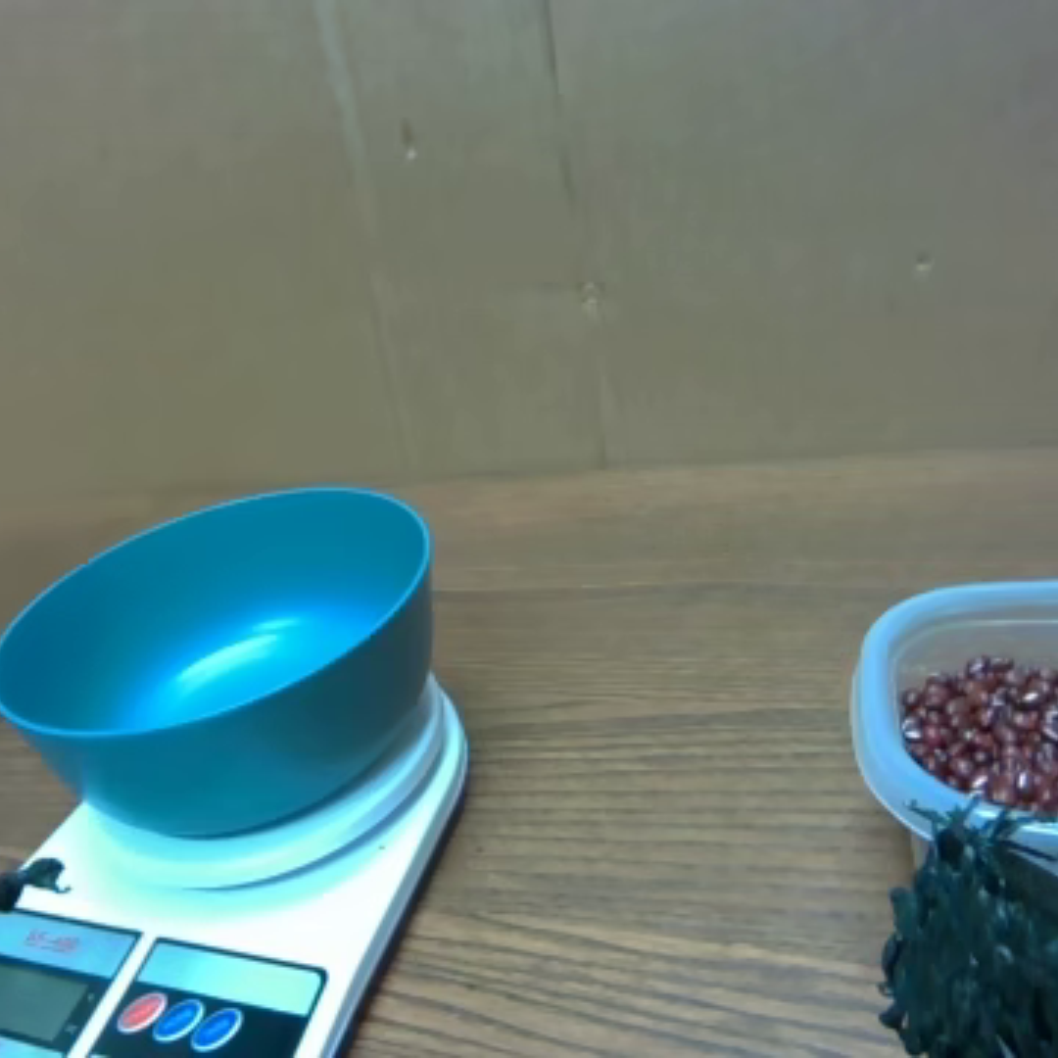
Determine whether the bowl at pixel (207, 674) is narrower than 7 cm.
Options: Yes | No
Answer: No
Tell me the distance from the camera to the white scale.
Options: 15.5 cm | 30.9 cm | 7.7 cm
Answer: 30.9 cm
